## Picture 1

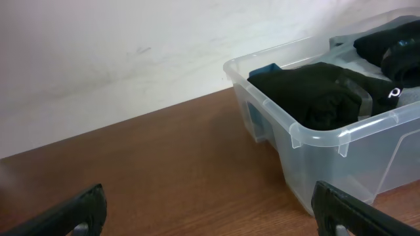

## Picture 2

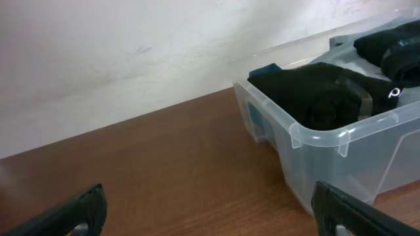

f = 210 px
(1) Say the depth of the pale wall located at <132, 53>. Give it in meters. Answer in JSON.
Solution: {"estimate_m": 0.55}
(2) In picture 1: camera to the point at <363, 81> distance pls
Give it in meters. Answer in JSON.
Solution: {"estimate_m": 0.24}
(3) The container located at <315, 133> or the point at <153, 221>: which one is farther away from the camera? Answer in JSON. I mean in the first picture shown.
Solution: {"estimate": "point at <153, 221>"}
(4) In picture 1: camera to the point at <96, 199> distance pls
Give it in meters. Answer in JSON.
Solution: {"estimate_m": 0.09}
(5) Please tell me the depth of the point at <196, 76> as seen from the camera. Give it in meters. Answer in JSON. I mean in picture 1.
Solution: {"estimate_m": 0.61}
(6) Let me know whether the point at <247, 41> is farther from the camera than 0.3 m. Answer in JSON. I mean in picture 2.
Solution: {"estimate": true}
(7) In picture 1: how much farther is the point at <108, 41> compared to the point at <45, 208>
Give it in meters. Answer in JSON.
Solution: {"estimate_m": 0.15}
